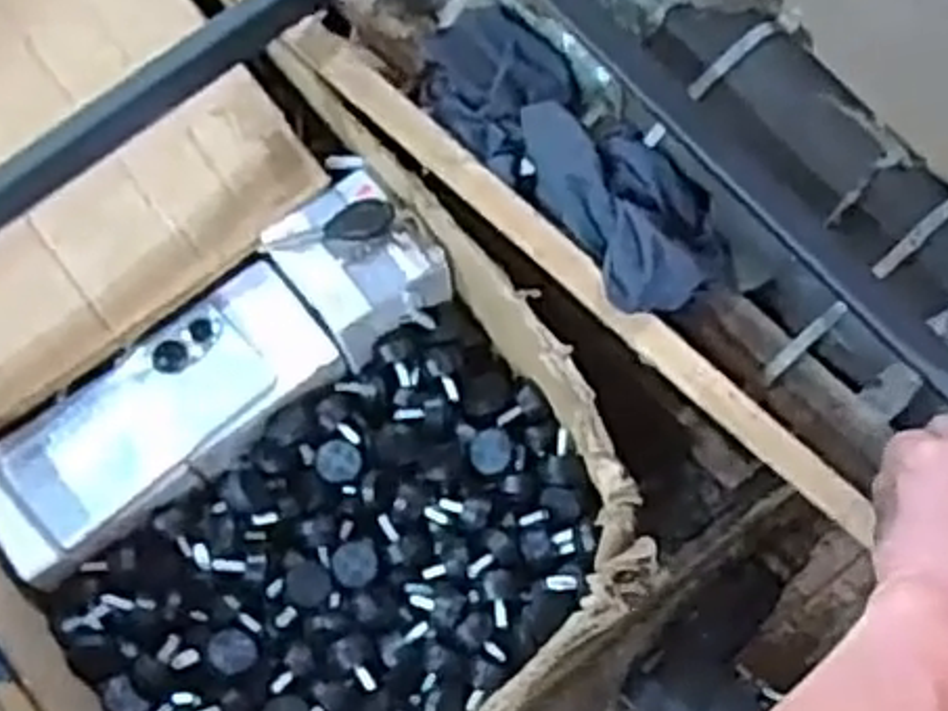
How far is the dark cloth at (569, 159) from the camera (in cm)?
70.2
